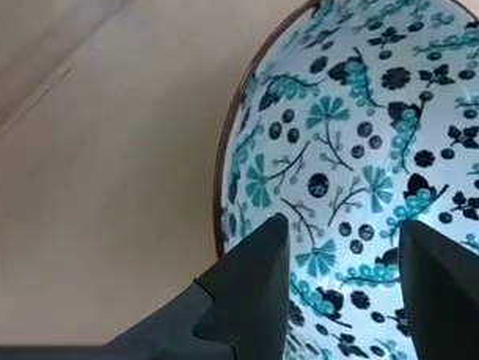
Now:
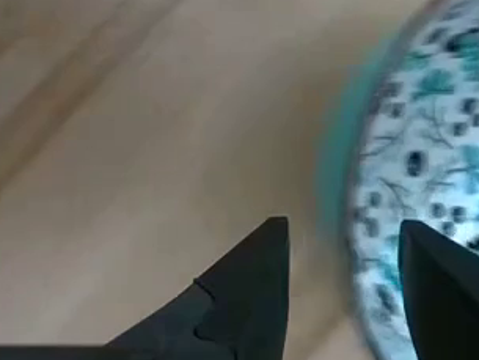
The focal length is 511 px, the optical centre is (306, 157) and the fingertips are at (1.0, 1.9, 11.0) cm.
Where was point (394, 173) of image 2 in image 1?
[297, 195]
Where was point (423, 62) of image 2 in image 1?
[311, 89]
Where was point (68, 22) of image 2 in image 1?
out of view
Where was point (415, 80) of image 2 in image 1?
[307, 107]
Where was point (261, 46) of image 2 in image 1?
[160, 83]
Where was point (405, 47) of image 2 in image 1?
[283, 73]
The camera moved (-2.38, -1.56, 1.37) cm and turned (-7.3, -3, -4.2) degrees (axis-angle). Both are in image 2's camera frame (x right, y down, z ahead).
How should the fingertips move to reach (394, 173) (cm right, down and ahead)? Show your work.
Match in image 1: (297, 195)
Lens distortion: small
With the camera's turn undone = (297, 195) rotated by (7.3, 3, 4.2) degrees = (323, 130)
Parallax in x = 323 - 394 = -71 px
Pixels from centre = 323 - 306 = 17 px
Depth = (focal length * move right - pixels from centre * move ahead) / parallax = (511 * (-2.38) - 17 * 1.37) / (-71) = (-1216.18 - 23.29) / (-71) = -1239.47 / (-71) = 17.5 cm
Right of the camera = (x - centre x) * depth / focal length = (394 - 306) * 17.5 / 511 = 3.0 cm
Down from the camera = (y - centre y) * depth / focal length = (173 - 157) * 17.5 / 511 = 0.5 cm
From the fingertips = (right, down, depth) - fingertips = (3.0, 0.5, 17.5) - (1.0, 1.9, 11.0) = (2.0, -1.4, 6.5) cm
Is that point where the fingertips would close? no
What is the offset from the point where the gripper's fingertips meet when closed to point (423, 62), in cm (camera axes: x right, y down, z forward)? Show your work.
Match in image 1: (311, 89)
Lens distortion: small
With the camera's turn undone = (311, 89) rotated by (7.3, 3, 4.2) degrees = (346, 23)
Parallax in x = 346 - 423 = -77 px
Pixels from centre = 346 - 306 = 40 px
Depth = (focal length * move right - pixels from centre * move ahead) / parallax = (511 * (-2.38) - 40 * 1.37) / (-77) = (-1216.18 - 54.8) / (-77) = -1270.98 / (-77) = 16.5 cm
Right of the camera = (x - centre x) * depth / focal length = (423 - 306) * 16.5 / 511 = 3.8 cm
Down from the camera = (y - centre y) * depth / focal length = (62 - 157) * 16.5 / 511 = -3.1 cm
From the fingertips = (right, down, depth) - fingertips = (3.8, -3.1, 16.5) - (1.0, 1.9, 11.0) = (2.8, -5.0, 5.5) cm
Is that point where the fingertips would close? no
